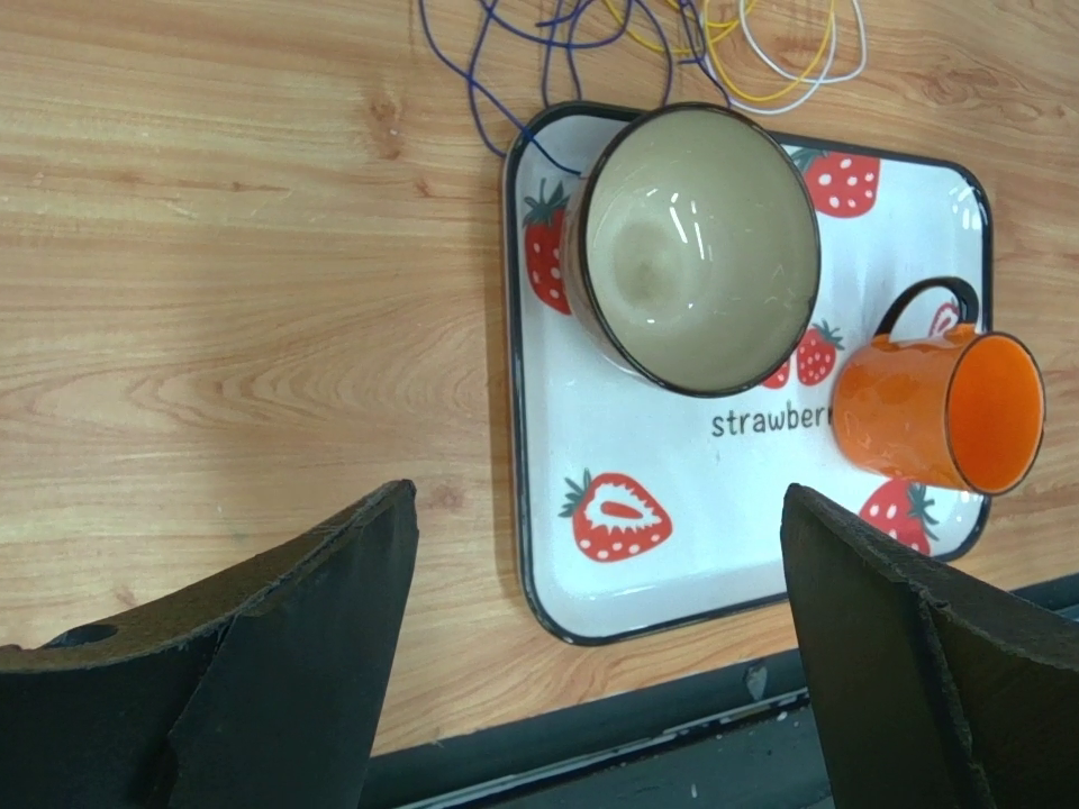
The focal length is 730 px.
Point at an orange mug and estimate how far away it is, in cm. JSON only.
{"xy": [939, 397], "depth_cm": 38.2}
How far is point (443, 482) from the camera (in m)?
0.340
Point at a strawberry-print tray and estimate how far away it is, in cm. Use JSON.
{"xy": [654, 470], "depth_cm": 39.2}
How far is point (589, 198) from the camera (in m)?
0.293
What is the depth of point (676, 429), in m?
0.398
